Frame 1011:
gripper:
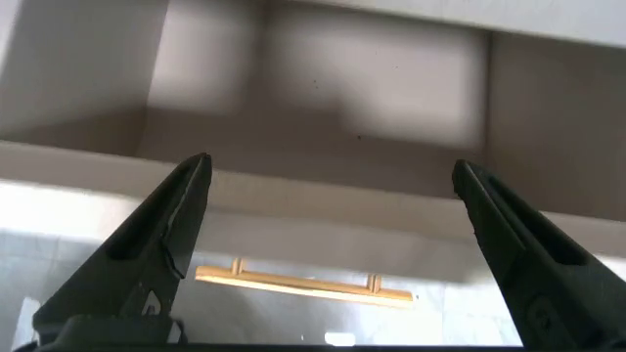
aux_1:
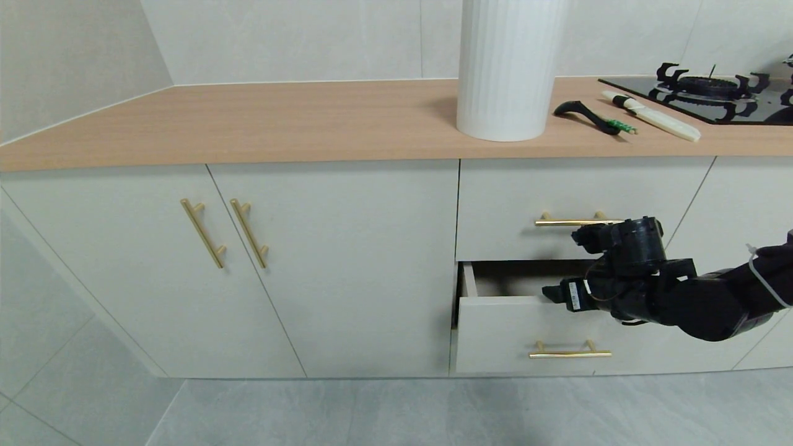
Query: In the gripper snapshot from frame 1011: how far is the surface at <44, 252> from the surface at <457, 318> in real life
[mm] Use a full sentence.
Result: The surface at <44, 252> lies at a distance from the surface at <457, 318> of about 798 millimeters.
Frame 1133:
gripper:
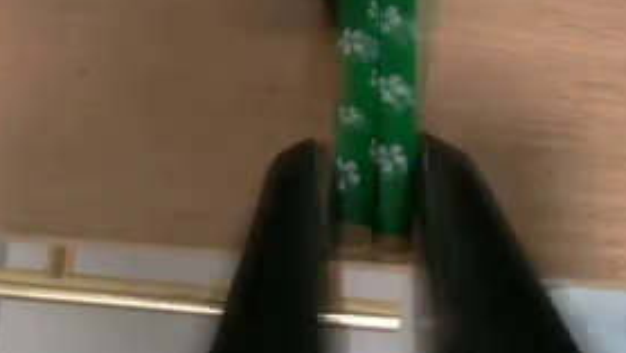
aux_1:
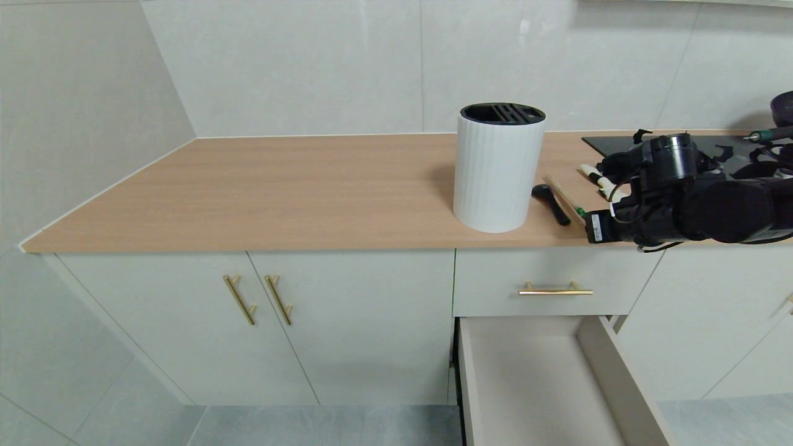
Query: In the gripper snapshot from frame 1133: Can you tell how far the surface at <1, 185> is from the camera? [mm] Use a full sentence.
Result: The surface at <1, 185> appears at a camera distance of 149 millimeters.
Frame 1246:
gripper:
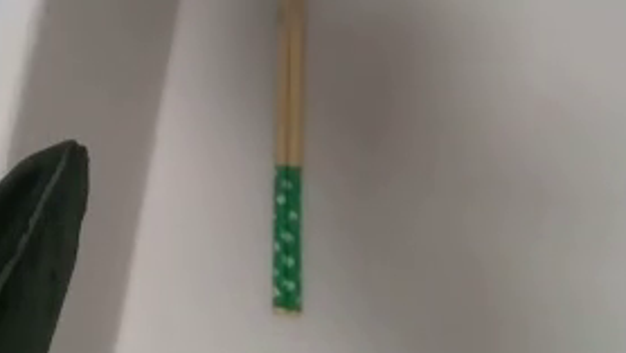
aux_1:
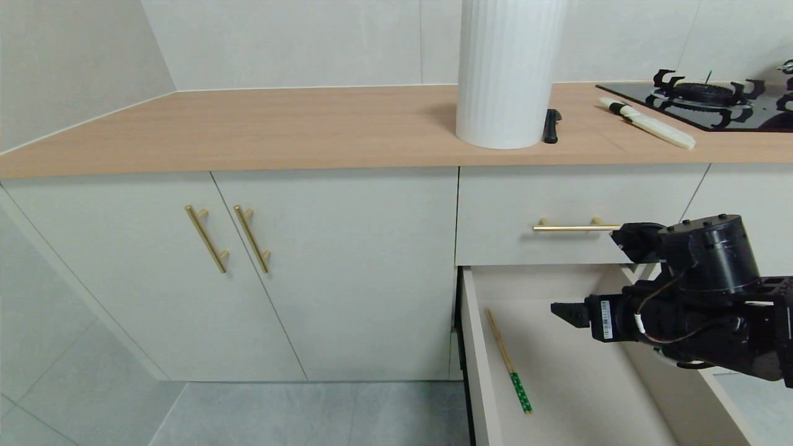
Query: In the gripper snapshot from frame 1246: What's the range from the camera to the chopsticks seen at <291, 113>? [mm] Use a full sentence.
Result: The chopsticks seen at <291, 113> have a depth from the camera of 373 millimeters.
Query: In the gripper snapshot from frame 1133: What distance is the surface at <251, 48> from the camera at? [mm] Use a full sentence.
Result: In camera coordinates, the surface at <251, 48> has a depth of 159 millimeters.
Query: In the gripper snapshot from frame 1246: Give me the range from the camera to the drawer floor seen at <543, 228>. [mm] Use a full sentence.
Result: Relative to the camera, the drawer floor seen at <543, 228> sits at a depth of 360 millimeters.
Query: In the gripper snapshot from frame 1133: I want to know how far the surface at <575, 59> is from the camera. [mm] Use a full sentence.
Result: The surface at <575, 59> sits 168 millimeters from the camera.
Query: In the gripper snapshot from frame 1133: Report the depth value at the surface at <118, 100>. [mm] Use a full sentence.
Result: Seen from the camera, the surface at <118, 100> lies at a depth of 155 millimeters.
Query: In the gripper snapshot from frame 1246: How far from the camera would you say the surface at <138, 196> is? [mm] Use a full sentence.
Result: The surface at <138, 196> appears at a camera distance of 362 millimeters.
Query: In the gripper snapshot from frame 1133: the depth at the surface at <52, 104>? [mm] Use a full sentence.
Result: The picture puts the surface at <52, 104> at a depth of 153 millimeters.
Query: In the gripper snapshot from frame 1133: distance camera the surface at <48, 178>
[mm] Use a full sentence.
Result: The surface at <48, 178> has a depth from the camera of 151 millimeters.
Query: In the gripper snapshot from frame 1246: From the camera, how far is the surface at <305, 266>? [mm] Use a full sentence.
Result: In camera coordinates, the surface at <305, 266> has a depth of 365 millimeters.
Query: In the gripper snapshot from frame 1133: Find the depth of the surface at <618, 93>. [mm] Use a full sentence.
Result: The surface at <618, 93> lies at roughly 168 millimeters from the camera.
